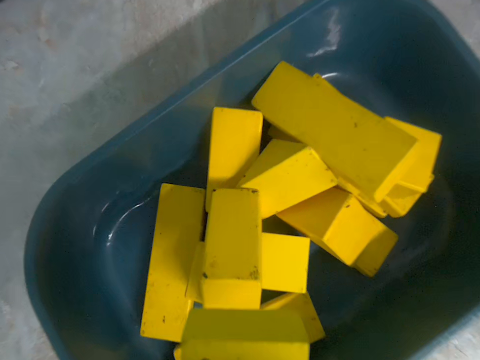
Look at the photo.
3D distance between the block near [179, 224] and the dark teal tub near [369, 37] (metres):
0.15
depth to the block near [179, 224] (metres):
0.21
depth reading for the dark teal tub (metres):
0.19
